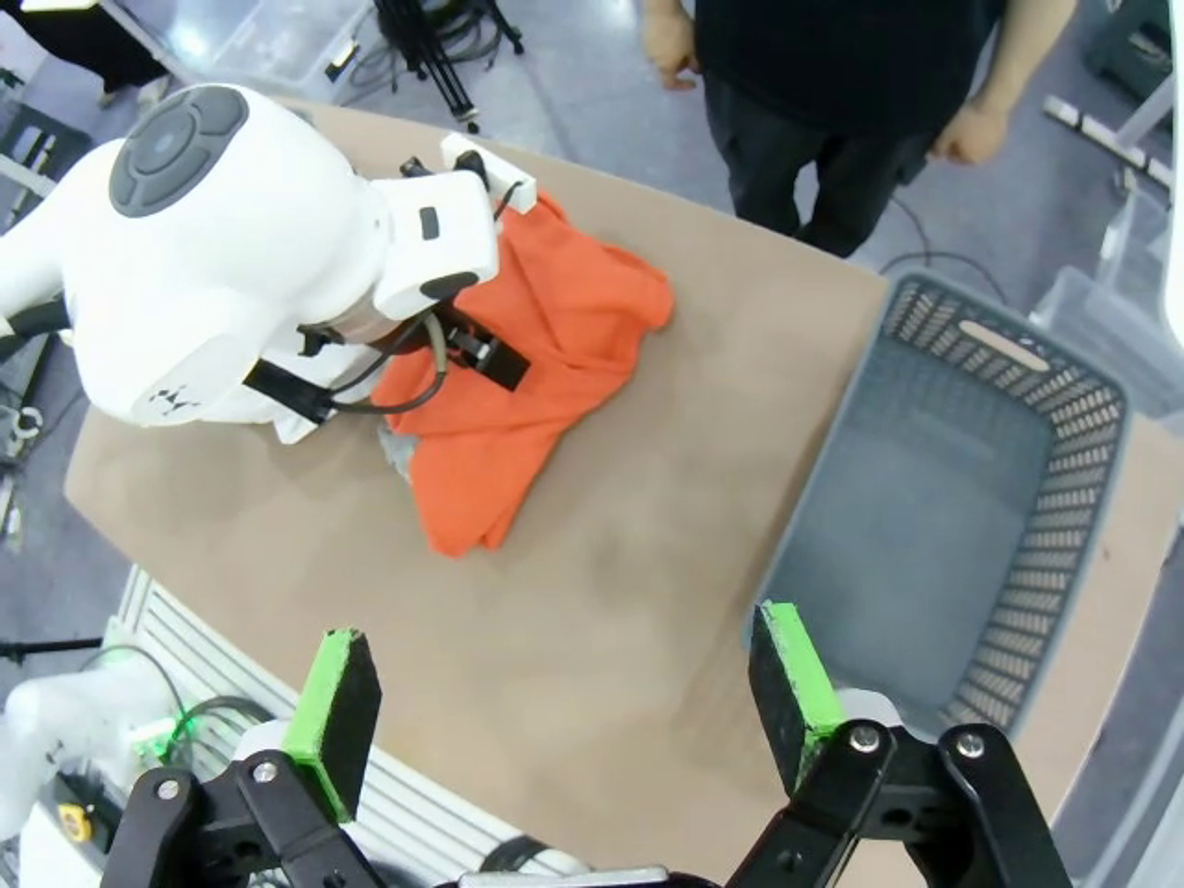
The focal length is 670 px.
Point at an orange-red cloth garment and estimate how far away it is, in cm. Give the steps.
Location: (574, 300)
Endpoints: (420, 516), (602, 244)
Span in pixels = √((602 - 420)² + (516 - 244)²) = 327 px
Actual span ≈ 27.2 cm
Depth = focal length × actual span / span in pixels = 670 × 27.2 / 327 = 55.7 cm
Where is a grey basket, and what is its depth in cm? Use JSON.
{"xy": [931, 559], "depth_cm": 52.3}
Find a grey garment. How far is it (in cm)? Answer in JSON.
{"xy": [766, 148], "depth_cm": 79.9}
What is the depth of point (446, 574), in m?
0.595
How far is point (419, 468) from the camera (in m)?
0.547
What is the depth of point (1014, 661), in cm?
42.7
